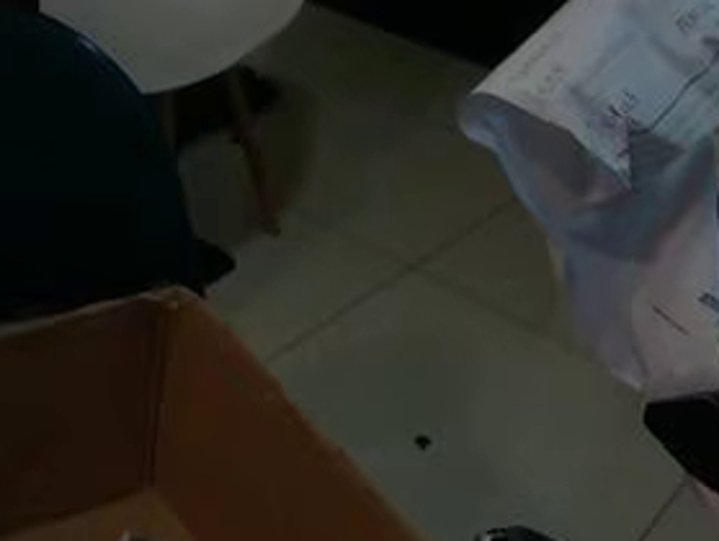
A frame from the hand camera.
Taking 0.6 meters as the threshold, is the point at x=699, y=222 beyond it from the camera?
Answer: no
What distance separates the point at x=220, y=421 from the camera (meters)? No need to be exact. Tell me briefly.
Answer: The range from the camera to the point at x=220, y=421 is 0.63 meters.
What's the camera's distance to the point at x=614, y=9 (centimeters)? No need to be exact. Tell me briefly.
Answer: The camera is separated from the point at x=614, y=9 by 25 centimeters.
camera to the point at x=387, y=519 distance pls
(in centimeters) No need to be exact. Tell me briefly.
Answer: The point at x=387, y=519 lies at roughly 51 centimeters from the camera.
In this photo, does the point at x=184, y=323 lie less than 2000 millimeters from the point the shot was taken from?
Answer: yes
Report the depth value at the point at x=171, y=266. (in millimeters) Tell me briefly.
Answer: The distance from the camera to the point at x=171, y=266 is 669 millimeters.
